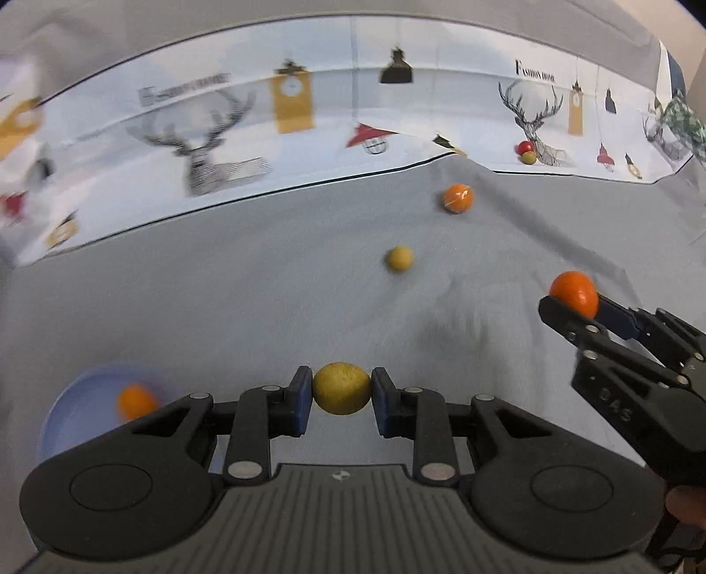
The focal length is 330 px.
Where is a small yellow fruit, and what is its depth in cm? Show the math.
Location: (399, 258)
Endpoints: (387, 267), (412, 251)
Span in pixels = √((412 - 387)² + (267 - 251)²) = 30 px
True span ≈ 3.1 cm
Distance from the camera = focal length × true span / span in pixels = 330 × 3.1 / 30 = 34.1 cm
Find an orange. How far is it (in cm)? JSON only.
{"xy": [135, 402], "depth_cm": 22.0}
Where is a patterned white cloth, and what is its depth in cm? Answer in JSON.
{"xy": [309, 146], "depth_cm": 43.8}
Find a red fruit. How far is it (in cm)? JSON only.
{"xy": [524, 147], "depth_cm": 48.5}
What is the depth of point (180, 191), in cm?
38.6
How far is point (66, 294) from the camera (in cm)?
29.1
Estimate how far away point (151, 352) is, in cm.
27.4
